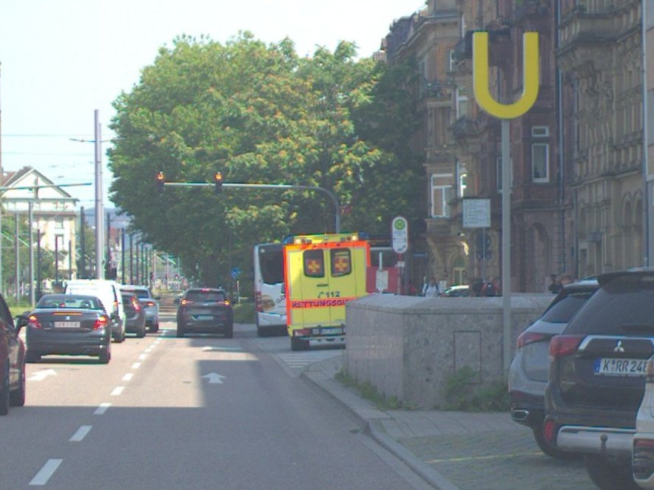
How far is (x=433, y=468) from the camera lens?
69.0 feet

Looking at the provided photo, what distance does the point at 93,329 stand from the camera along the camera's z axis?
165 ft

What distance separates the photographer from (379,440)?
2500 cm

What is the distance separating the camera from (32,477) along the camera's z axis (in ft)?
63.8

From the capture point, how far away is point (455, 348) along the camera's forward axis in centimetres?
2989

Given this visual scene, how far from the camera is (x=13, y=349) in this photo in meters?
29.5

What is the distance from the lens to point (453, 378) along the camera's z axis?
29.9 m

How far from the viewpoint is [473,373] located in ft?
97.8
